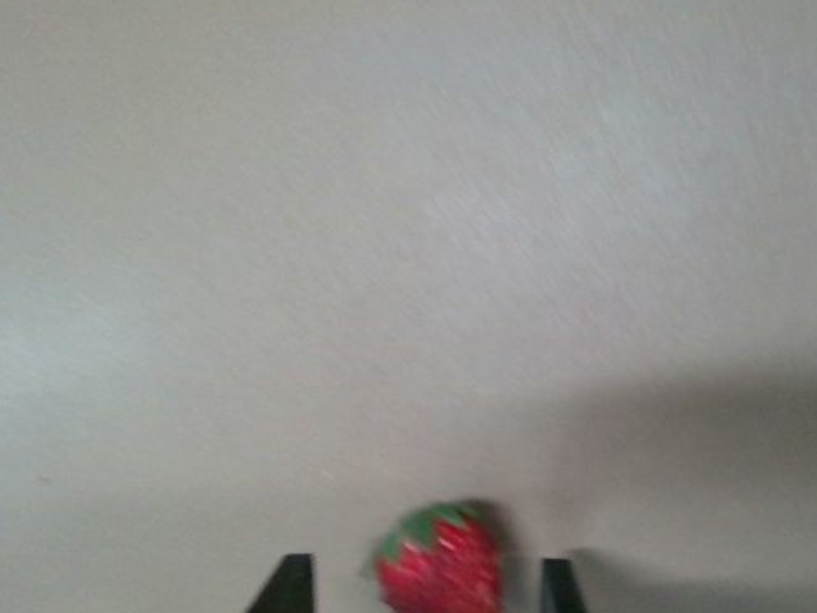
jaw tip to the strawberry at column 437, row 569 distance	0.006 m
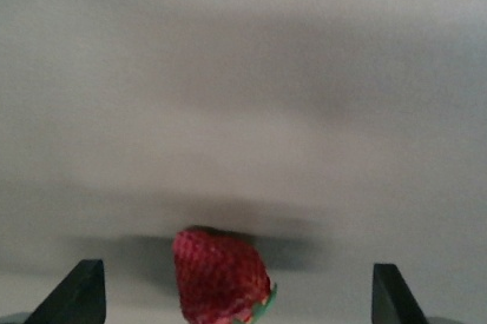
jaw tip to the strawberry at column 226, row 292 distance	0.018 m
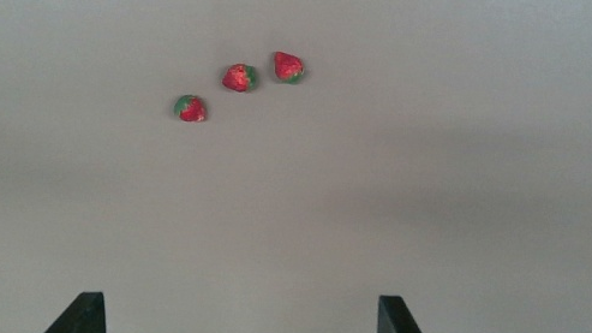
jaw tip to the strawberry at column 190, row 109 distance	0.395 m
